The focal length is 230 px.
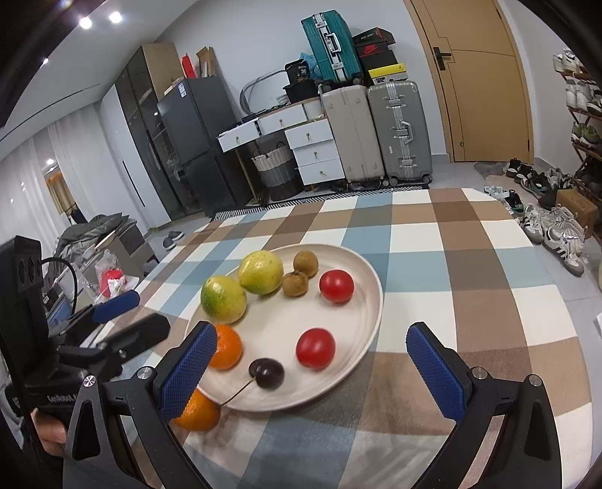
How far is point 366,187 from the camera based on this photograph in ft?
5.152

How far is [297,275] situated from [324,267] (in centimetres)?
4.2

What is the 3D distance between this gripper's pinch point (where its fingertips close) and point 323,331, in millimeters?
38

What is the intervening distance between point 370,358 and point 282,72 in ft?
7.136

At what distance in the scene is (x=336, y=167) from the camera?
1582 millimetres

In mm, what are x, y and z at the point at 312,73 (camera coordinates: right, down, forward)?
(0, -1332, 1249)

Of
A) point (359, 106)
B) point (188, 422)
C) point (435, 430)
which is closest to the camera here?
point (435, 430)

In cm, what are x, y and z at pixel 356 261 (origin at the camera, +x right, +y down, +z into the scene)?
(4.3, 0.1, 22.7)

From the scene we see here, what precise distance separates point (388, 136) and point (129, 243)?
6.649 ft

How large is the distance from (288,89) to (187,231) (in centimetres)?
167.7

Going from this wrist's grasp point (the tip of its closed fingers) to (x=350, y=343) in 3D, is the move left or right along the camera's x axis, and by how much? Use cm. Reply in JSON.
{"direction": "right", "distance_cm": 2.9}

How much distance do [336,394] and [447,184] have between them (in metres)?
1.585

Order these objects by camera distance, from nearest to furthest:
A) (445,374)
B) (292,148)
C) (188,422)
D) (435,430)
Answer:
(445,374)
(435,430)
(188,422)
(292,148)

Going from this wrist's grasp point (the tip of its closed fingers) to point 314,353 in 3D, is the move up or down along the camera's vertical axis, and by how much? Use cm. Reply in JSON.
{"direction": "down", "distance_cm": 2.8}

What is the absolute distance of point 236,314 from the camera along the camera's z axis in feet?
0.711

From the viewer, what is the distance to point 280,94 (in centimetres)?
164.1

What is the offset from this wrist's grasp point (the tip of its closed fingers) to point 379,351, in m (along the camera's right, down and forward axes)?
(0.051, 0.034, 0.036)

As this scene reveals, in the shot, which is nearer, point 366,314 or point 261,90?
point 366,314

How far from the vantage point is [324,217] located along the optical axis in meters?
0.382

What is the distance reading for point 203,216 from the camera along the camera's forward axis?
2379 millimetres

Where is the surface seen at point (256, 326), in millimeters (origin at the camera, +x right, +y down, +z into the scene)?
(-57, 66, 222)

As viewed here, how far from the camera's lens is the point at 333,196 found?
1.612 metres

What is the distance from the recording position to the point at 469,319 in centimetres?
15.5

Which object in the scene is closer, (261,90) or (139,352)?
(139,352)

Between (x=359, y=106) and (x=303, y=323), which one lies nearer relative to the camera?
(x=303, y=323)

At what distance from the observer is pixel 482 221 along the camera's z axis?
247 mm

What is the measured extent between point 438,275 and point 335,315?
110 mm
